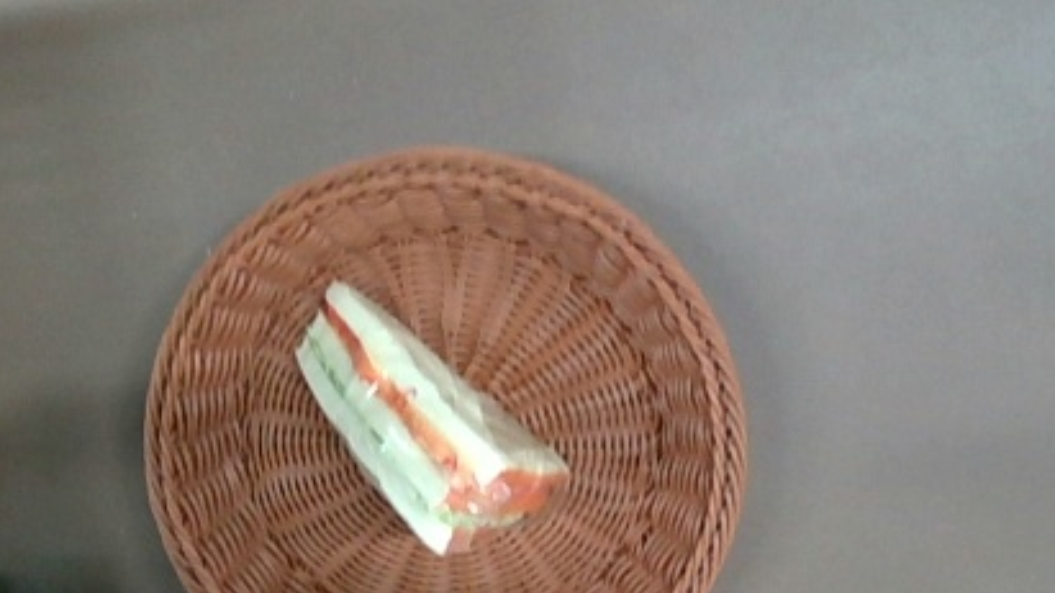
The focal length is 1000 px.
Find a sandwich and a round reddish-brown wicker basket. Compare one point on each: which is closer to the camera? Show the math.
Sandwich: pixel (424, 424), depth ≈ 44.5 cm
Round reddish-brown wicker basket: pixel (255, 566), depth ≈ 51.1 cm
Depths: 44.5 < 51.1
Answer: sandwich
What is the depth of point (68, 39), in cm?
49.3
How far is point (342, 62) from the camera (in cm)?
50.0
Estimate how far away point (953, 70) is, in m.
0.496
